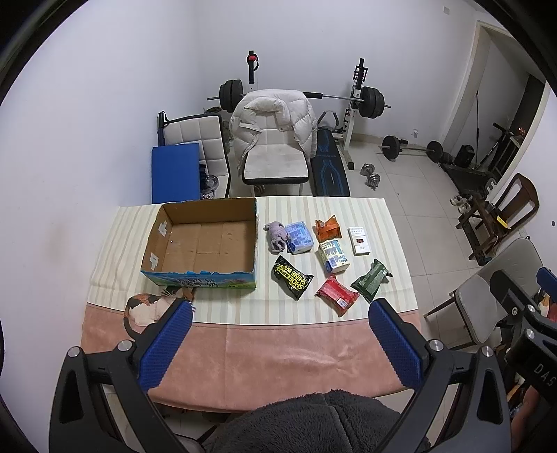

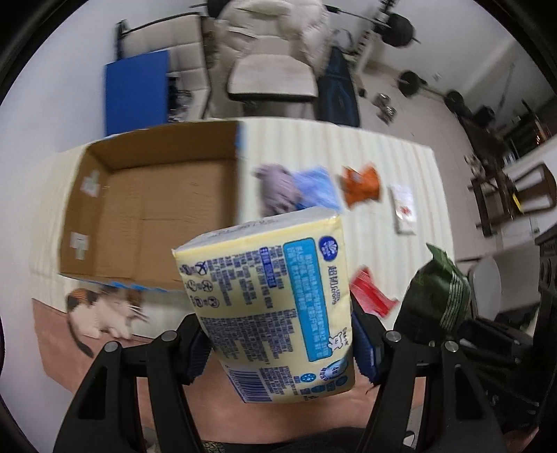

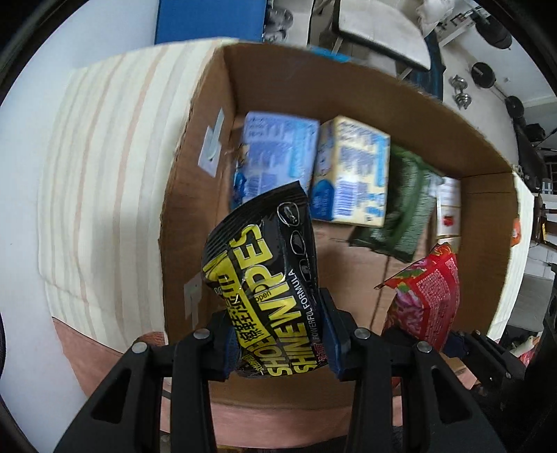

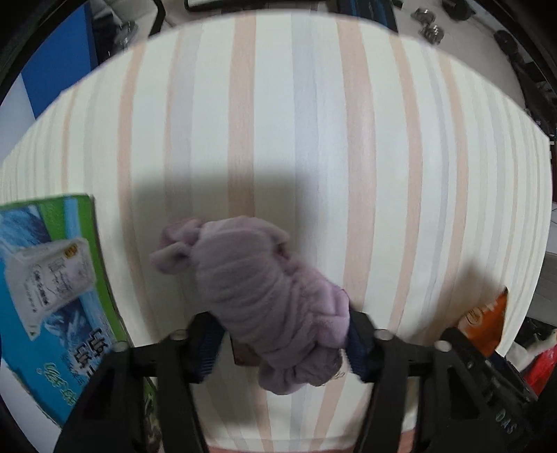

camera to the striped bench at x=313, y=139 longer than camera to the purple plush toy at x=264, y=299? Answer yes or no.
Yes.

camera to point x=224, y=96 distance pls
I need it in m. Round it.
0.10 meters.

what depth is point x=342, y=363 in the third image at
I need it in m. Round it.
0.06 meters.

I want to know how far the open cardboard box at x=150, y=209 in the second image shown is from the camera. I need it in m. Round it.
0.31 meters.

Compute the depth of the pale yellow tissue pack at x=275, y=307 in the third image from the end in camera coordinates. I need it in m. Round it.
0.07 meters.

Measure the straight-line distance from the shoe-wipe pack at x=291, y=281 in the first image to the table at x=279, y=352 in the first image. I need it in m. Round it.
0.18 meters.

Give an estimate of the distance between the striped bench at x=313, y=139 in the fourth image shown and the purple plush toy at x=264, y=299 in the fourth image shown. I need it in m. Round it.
0.09 meters.

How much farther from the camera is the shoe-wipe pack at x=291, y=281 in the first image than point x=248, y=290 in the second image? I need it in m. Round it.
0.44 meters.

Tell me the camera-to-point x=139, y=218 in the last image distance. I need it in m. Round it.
0.12 meters.

